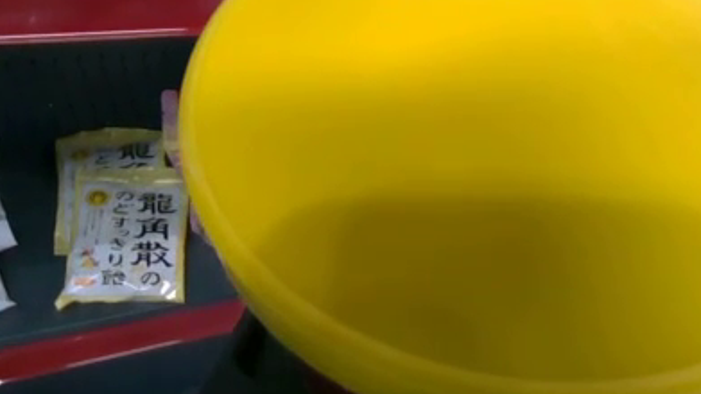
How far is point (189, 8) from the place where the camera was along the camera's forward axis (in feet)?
1.235

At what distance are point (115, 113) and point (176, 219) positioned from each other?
0.190 meters

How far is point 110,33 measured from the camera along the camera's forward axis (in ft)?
1.209

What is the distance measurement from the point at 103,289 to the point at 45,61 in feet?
0.935

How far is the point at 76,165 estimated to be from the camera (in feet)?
2.492

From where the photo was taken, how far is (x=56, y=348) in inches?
25.60

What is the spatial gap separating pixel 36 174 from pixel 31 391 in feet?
1.318

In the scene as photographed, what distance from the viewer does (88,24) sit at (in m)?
0.363

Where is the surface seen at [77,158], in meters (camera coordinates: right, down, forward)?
(-0.340, -0.047, 0.771)

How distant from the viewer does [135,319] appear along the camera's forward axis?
0.663 meters

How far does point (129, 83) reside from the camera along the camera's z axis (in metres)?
0.784

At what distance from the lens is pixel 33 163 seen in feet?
2.548

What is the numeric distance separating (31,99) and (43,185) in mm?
107

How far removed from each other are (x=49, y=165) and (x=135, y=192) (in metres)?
0.129

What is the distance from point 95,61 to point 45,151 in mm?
139

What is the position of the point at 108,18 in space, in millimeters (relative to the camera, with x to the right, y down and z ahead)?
(-142, -105, 365)

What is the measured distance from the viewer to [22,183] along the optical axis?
2.471ft

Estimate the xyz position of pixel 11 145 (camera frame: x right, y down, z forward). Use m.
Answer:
(-0.428, -0.063, 0.788)
